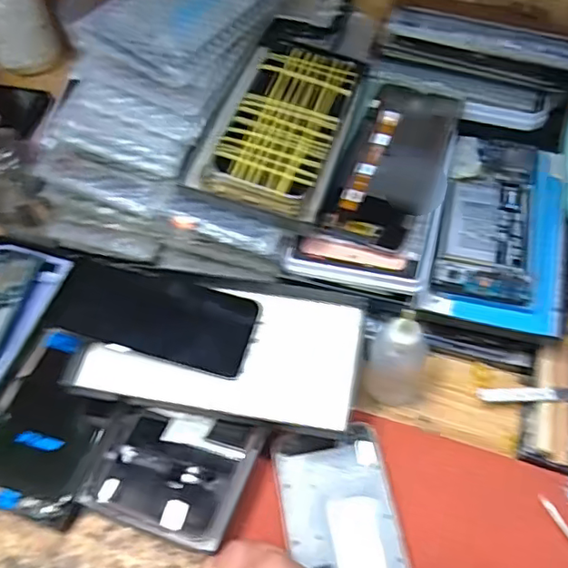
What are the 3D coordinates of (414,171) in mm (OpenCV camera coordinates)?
(96, -83, 426)

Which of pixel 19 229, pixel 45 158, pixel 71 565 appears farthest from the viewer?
pixel 19 229

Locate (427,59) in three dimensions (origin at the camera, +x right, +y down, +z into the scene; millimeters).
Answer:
(117, -182, 470)

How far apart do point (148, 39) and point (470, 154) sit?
10.31 inches

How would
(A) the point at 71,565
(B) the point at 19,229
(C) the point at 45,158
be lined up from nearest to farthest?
(A) the point at 71,565, (C) the point at 45,158, (B) the point at 19,229

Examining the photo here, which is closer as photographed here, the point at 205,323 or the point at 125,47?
the point at 125,47

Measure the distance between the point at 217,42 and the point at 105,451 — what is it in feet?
0.93

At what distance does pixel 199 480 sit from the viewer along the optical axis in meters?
0.37

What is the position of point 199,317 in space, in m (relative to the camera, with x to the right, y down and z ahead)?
(-0.062, 0.024, 0.422)

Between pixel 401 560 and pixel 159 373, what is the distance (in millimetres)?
196

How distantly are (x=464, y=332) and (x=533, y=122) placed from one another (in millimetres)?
182

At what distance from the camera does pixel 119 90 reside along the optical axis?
0.40 metres

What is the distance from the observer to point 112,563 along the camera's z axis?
368 mm

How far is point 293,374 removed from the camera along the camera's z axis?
39.4 cm

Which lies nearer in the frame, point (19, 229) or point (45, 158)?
point (45, 158)

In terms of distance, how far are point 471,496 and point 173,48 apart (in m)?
0.36

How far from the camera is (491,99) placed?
469mm

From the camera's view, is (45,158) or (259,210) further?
(45,158)

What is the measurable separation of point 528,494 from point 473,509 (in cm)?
3.9

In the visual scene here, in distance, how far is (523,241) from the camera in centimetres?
42.4

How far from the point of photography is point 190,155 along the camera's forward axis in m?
0.41

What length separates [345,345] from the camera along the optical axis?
403mm

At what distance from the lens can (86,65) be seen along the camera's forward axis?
0.40 meters
